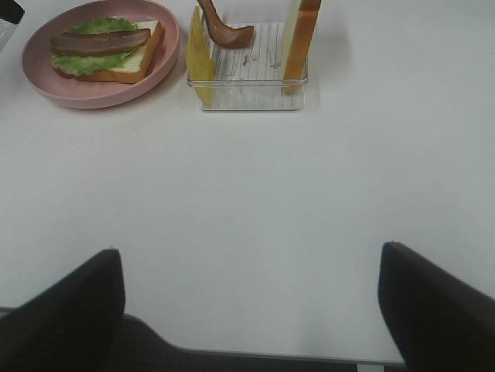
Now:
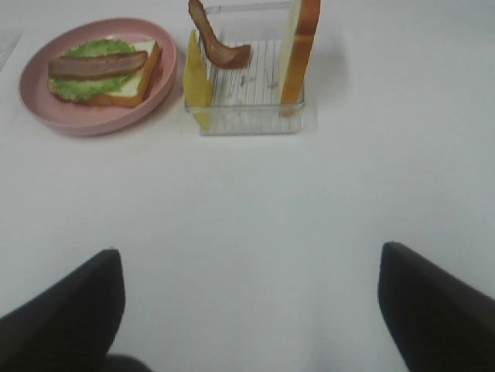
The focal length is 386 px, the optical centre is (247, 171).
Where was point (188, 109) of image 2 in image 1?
[190, 83]
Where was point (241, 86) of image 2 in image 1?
[244, 65]
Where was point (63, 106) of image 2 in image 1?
[65, 81]
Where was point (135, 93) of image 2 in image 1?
[138, 69]
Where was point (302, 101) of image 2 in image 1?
[305, 77]
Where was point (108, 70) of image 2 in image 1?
[111, 46]
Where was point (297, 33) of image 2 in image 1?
[301, 8]
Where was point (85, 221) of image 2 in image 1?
[86, 191]
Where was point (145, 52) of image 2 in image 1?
[148, 30]
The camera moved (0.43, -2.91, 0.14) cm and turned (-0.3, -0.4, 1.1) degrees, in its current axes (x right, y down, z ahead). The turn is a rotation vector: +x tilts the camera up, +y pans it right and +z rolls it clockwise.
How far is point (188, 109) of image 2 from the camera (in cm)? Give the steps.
In image 1: (190, 83)
Lens distortion: small
With the camera's turn undone = (190, 83) rotated by (0.3, 0.4, -1.1) degrees = (191, 82)
Shift in y = 82 - 109 = -27 px
Pixels from centre = 82 - 171 = -89 px
Depth = (focal length * move down - pixels from centre * move ahead) / shift = (386 * (-2.91) - (-89) * 0.14) / (-27) = (-1123.26 - (-12.46)) / (-27) = -1110.8 / (-27) = 41.1 cm
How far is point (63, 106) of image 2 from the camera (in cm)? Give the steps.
In image 1: (65, 81)
Lens distortion: small
With the camera's turn undone = (65, 81) rotated by (0.3, 0.4, -1.1) degrees = (66, 83)
Shift in y = 83 - 106 = -23 px
Pixels from centre = 83 - 171 = -88 px
Depth = (focal length * move down - pixels from centre * move ahead) / shift = (386 * (-2.91) - (-88) * 0.14) / (-23) = (-1123.26 - (-12.32)) / (-23) = -1110.94 / (-23) = 48.3 cm
